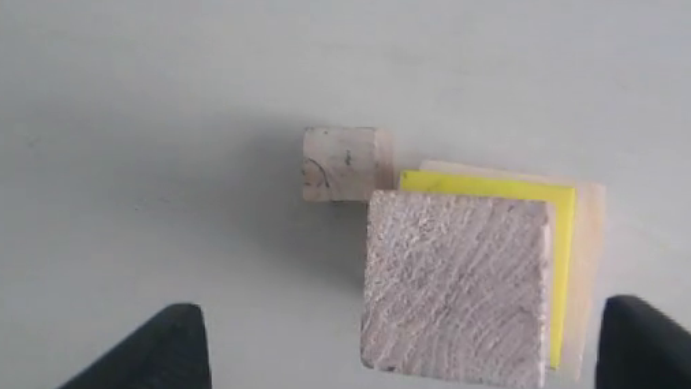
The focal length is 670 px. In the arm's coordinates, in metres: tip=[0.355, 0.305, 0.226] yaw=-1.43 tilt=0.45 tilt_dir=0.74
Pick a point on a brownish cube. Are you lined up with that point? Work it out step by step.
Brownish cube: pixel (460, 287)
Spot straight below the gripper: (455, 291)
Gap right in the picture: about 0.001 m
Gap up in the picture: about 0.002 m
Picture right, in the arm's axes = (cos(yaw), sin(yaw)) = (cos(-1.43), sin(-1.43)) = (0.140, -0.990)
Picture up, in the arm's axes = (-sin(yaw), cos(yaw)) = (0.990, 0.140)
Move = gap right * picture right + gap up * picture up = 0.001 * (0.140, -0.990) + 0.002 * (0.990, 0.140) = (0.002, -0.001) m
Target = tip + move = (0.355, 0.305) + (0.002, -0.001) = (0.357, 0.304) m
Distance to move = sqrt(0.002^2 + (-0.001)^2) = 0.002 m
Lined up (within 0.02 m)? 0.002 < 0.02, so yes
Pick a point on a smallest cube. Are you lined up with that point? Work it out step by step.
Smallest cube: pixel (346, 161)
Spot straight below the gripper: (455, 291)
Gap right in the picture: about -0.083 m
Gap up in the picture: about 0.035 m
Picture right, in the arm's axes = (cos(yaw), sin(yaw)) = (cos(-1.43), sin(-1.43)) = (0.140, -0.990)
Picture up, in the arm's axes = (-sin(yaw), cos(yaw)) = (0.990, 0.140)
Move = gap right * picture right + gap up * picture up = -0.083 * (0.140, -0.990) + 0.035 * (0.990, 0.140) = (0.023, 0.087) m
Target = tip + move = (0.355, 0.305) + (0.023, 0.087) = (0.378, 0.392) m
Distance to move = sqrt(0.023^2 + 0.087^2) = 0.090 m
Lined up (within 0.02 m)? 0.090 >= 0.02, so no
